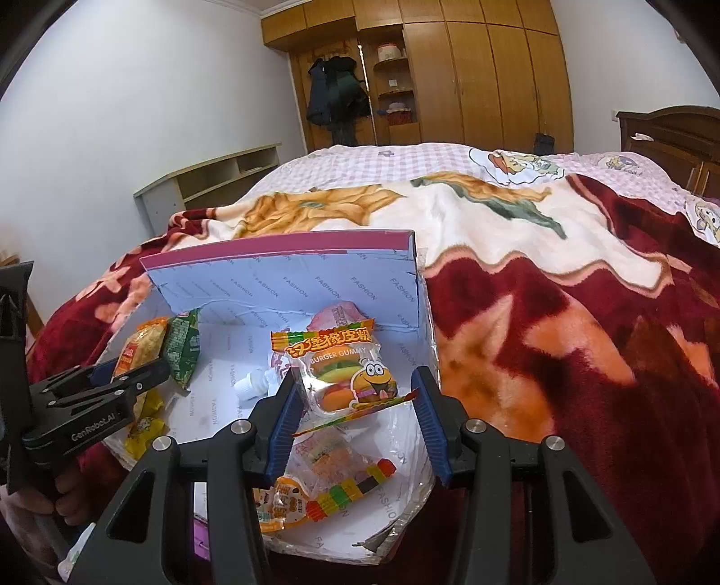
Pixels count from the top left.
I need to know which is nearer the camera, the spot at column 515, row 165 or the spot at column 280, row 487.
The spot at column 280, row 487.
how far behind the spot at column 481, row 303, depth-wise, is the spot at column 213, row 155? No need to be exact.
146 cm.
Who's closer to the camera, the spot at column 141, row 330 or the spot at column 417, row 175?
The spot at column 141, row 330.
